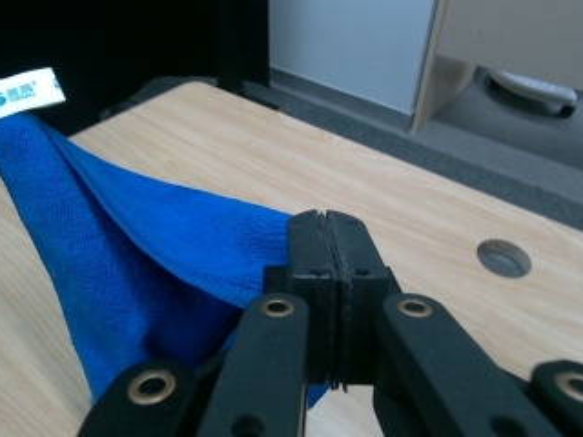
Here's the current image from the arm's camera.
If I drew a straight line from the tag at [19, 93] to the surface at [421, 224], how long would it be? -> 14.2 inches
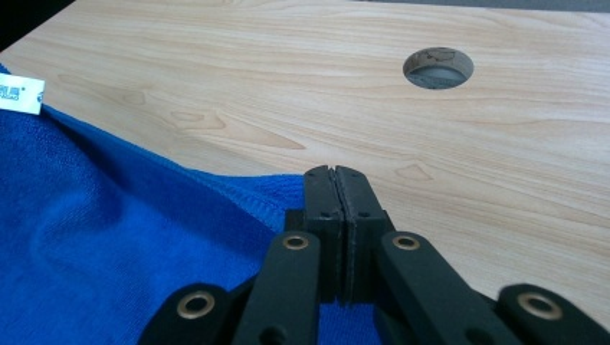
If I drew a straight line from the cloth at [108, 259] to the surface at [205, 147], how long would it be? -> 3.9 inches
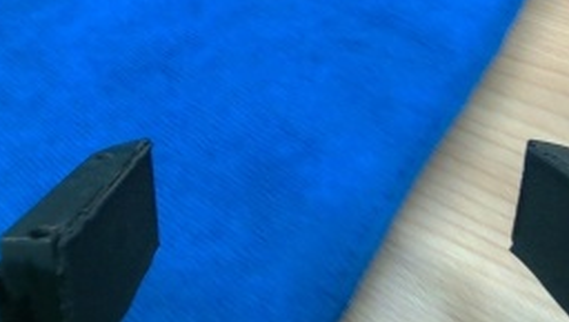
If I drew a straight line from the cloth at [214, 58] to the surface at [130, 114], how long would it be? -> 1.5 inches
